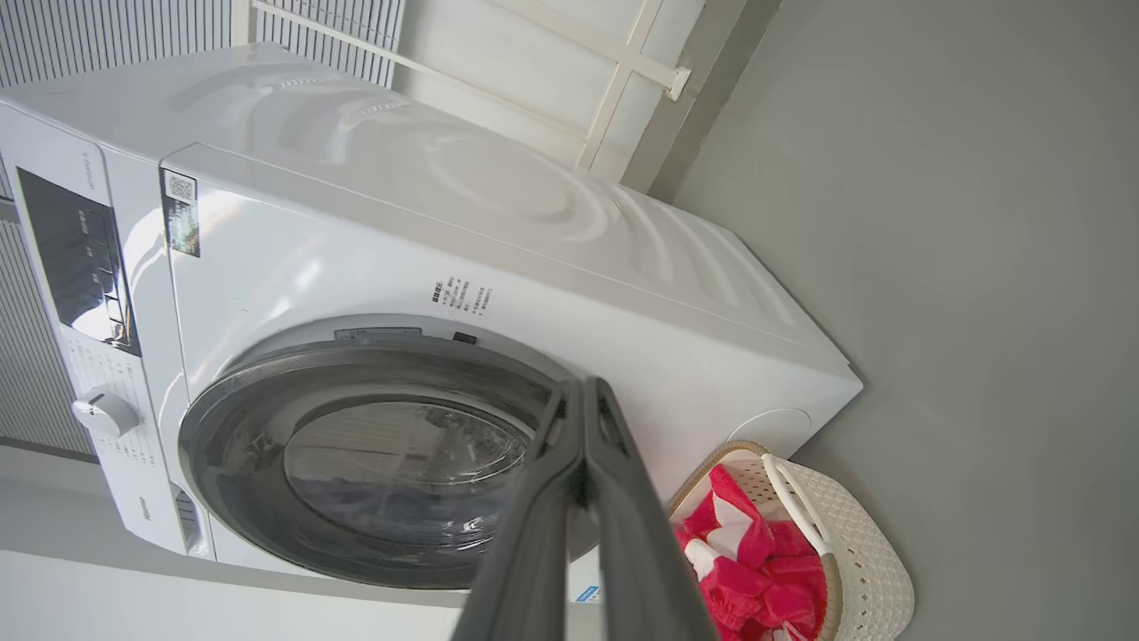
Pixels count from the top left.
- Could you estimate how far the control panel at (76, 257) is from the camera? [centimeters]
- about 33.8 centimeters
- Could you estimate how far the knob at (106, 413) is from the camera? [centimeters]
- about 40.8 centimeters
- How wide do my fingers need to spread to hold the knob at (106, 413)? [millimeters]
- about 53 millimeters
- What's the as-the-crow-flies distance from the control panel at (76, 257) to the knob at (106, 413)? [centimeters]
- about 15.9 centimeters
